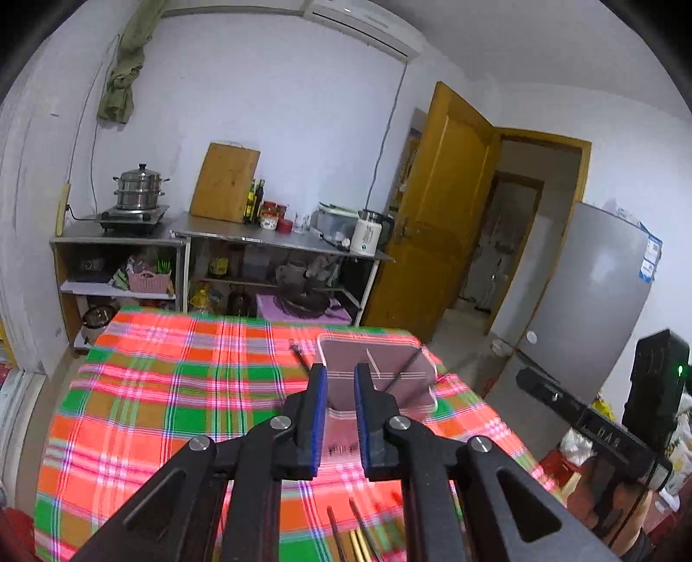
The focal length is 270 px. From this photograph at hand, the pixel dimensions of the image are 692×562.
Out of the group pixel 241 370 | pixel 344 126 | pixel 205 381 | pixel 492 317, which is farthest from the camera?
pixel 492 317

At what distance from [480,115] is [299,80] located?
1286 millimetres

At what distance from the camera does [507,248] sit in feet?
11.404

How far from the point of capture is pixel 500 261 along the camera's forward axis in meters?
3.660

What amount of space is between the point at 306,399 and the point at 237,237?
1168mm

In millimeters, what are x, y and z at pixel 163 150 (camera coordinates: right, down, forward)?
(-1016, -860, 1064)

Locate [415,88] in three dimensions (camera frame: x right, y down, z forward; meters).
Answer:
(0.540, -1.604, 1.454)

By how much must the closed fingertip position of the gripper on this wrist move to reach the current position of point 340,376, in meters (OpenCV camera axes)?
(-0.003, 0.047, 0.155)

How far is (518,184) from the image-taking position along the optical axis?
8.303 ft

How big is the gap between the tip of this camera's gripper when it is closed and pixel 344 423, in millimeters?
159

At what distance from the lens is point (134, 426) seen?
0.231 metres

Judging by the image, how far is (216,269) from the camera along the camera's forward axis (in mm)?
1400

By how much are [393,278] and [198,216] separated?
49.94 inches

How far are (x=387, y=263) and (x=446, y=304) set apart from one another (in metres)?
0.859

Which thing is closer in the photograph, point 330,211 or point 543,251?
point 330,211

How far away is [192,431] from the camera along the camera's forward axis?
26.7 cm

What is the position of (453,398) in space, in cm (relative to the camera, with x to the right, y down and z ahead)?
(22.3, 19.5, 48.3)

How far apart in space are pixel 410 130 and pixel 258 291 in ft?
5.198

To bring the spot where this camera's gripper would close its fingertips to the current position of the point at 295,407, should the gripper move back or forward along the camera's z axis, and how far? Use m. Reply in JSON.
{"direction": "back", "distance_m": 0.039}

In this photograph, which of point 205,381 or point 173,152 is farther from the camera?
point 173,152

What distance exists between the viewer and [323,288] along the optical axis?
1.720 metres

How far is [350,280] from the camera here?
1.792 meters

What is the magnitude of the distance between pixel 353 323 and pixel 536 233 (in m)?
2.351

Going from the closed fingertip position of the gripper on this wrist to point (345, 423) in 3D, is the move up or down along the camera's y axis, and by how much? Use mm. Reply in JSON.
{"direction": "down", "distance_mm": 92}

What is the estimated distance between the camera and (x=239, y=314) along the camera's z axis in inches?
62.25

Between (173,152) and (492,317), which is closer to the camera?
(173,152)

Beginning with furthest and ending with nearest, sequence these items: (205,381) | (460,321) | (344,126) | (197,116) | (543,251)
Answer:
(460,321), (543,251), (344,126), (197,116), (205,381)
